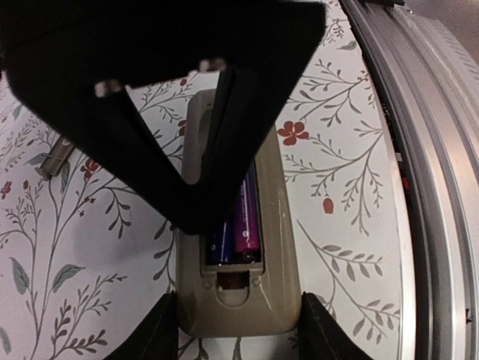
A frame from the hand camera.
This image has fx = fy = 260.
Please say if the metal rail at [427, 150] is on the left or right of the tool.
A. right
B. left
A
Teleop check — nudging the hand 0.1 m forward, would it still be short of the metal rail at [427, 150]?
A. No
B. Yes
A
